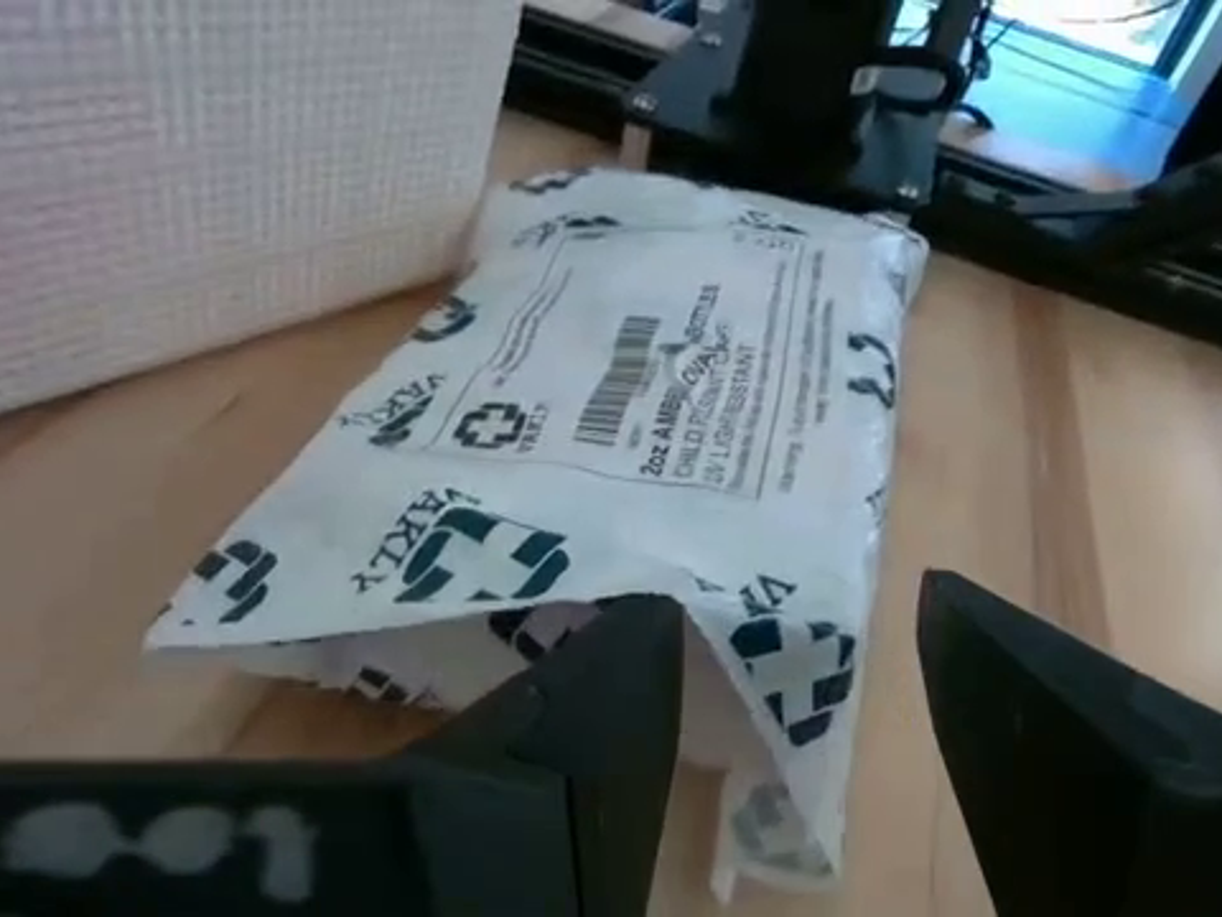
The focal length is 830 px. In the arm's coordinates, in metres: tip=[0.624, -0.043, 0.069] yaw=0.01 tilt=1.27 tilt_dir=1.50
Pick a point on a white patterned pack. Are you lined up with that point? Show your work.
White patterned pack: pixel (612, 436)
Going straight down, the gripper lands at: (786, 664)
Gap right in the image ≈ -0.031 m
Gap up in the image ≈ 0.045 m
Image right, in the arm's axes = (cos(yaw), sin(yaw)) = (cos(0.01), sin(0.01)) = (1.000, 0.010)
Image up, in the arm's axes = (-sin(yaw), cos(yaw)) = (-0.010, 1.000)
Move = gap right * image right + gap up * image up = -0.031 * (1.000, 0.010) + 0.045 * (-0.010, 1.000) = (-0.031, 0.045) m
Goal = tip + move = (0.624, -0.043) + (-0.031, 0.045) = (0.593, 0.002) m
Length of the move = sqrt((-0.031)^2 + 0.045^2) = 0.055 m
Lined up (within 0.02 m)? 0.055 >= 0.02, so no
